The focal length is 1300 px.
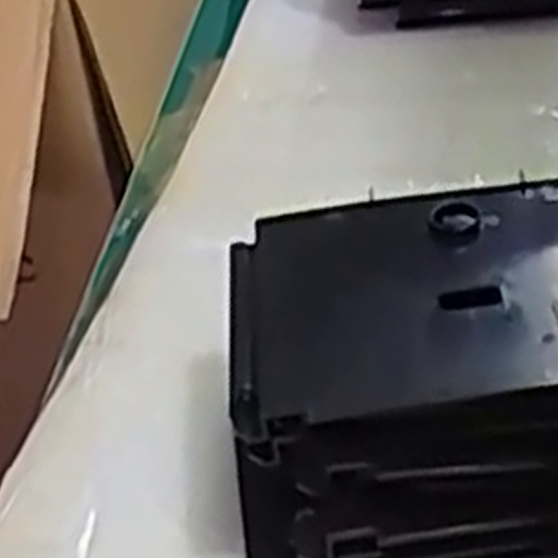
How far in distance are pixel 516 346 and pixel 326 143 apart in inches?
11.94

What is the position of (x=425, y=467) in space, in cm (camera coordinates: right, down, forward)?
(5.1, 6.6, 45.4)

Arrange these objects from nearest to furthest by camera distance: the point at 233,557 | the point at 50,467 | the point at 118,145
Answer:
the point at 233,557 < the point at 50,467 < the point at 118,145

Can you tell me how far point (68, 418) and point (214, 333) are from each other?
7.5cm

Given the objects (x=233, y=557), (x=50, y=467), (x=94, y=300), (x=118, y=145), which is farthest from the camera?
(x=118, y=145)

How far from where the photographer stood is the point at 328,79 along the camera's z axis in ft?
2.62

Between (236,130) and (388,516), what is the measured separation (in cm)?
35.6

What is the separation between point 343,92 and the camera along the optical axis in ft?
2.58

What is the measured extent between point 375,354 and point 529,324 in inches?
2.26

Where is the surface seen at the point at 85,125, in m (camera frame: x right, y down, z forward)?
(-0.110, -0.087, 0.769)

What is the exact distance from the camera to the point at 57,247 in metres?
0.81

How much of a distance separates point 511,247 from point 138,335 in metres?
0.19

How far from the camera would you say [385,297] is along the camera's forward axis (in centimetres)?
50.3

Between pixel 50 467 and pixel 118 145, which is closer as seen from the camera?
pixel 50 467

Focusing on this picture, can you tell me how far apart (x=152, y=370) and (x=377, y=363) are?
0.16 m

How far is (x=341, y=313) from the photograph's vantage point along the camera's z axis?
49.9 centimetres

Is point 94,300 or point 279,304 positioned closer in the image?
point 279,304

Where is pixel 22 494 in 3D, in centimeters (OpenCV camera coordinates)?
(-10.4, 8.9, 54.8)

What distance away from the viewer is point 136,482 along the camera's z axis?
1.772 ft

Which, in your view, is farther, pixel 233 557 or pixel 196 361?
pixel 196 361

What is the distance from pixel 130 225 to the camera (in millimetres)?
718

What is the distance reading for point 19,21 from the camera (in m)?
0.70

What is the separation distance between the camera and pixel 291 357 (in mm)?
479
